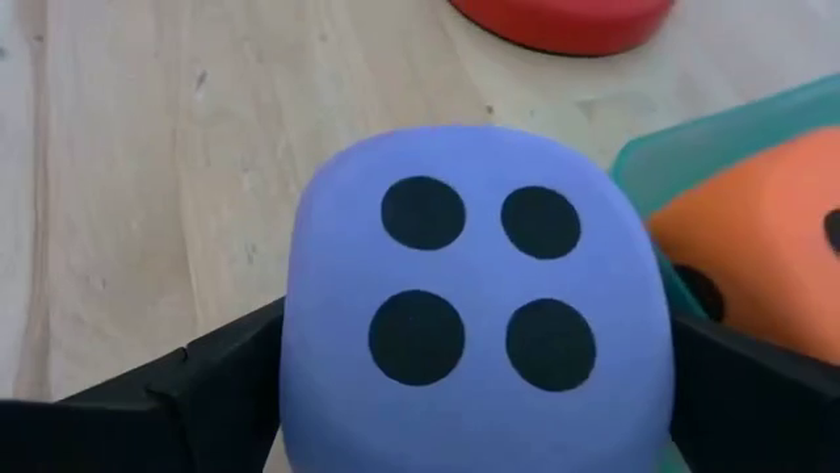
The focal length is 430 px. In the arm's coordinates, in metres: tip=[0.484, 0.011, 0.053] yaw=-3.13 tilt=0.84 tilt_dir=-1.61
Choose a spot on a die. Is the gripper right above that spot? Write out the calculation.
Die: at (473, 309)
Spot straight below the gripper: (464, 312)
Offset right in the image ~ -0.003 m
Offset up in the image ~ -0.008 m
Image right, in the arm's axes = (cos(yaw), sin(yaw)) = (cos(-3.13), sin(-3.13)) = (-1.000, -0.012)
Image up, in the arm's axes = (-sin(yaw), cos(yaw)) = (0.012, -1.000)
Move = offset right * image right + offset up * image up = -0.003 * (-1.000, -0.012) + (-0.008) * (0.012, -1.000) = (0.003, 0.008) m
Target = tip + move = (0.484, 0.011) + (0.003, 0.008) = (0.487, 0.019) m
Length of the move = sqrt(0.003**2 + 0.008**2) = 0.009 m
Lined up (within 0.02 m)? 0.009 < 0.02, so yes
